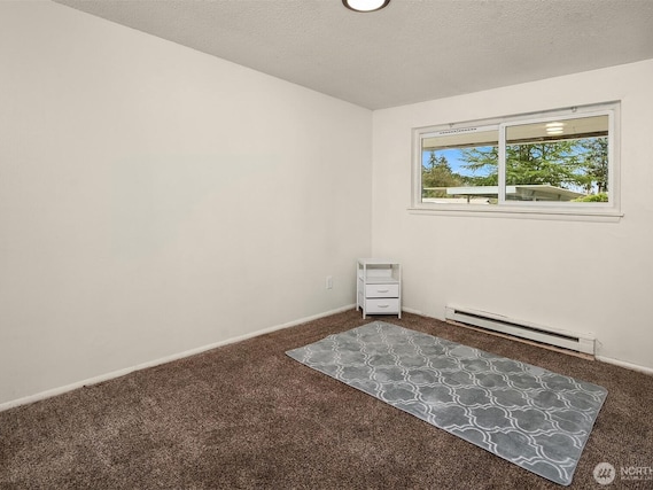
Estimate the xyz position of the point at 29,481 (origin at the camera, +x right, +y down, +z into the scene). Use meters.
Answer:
(-1.27, 1.01, 1.65)

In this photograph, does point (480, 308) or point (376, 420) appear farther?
point (480, 308)

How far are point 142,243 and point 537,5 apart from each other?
9.40 feet

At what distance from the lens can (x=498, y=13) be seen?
2.19 meters

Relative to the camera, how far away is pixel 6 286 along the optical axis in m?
2.18

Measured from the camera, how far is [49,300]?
2.34 meters

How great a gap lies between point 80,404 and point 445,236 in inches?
132

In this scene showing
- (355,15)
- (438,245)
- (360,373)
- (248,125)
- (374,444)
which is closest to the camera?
(374,444)

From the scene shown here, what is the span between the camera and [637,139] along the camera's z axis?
111 inches

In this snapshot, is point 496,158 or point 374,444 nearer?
point 374,444

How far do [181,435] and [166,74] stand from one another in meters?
2.37

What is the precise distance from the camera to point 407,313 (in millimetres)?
4234

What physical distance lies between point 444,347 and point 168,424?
2.18m

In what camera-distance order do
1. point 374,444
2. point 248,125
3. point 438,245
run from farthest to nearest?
point 438,245
point 248,125
point 374,444

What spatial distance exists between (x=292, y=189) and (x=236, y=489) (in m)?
2.60

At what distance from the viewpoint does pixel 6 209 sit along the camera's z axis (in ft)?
7.07

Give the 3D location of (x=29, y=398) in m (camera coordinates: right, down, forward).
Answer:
(-1.76, 0.91, 2.29)

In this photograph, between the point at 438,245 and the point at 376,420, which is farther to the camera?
the point at 438,245

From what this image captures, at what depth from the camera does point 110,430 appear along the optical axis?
2.02 m

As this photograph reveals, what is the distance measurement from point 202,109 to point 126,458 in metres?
2.35

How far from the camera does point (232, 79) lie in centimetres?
312

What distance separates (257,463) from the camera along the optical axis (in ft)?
5.78

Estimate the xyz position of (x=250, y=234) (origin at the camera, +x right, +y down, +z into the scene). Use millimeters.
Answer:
(-664, -91, 3367)
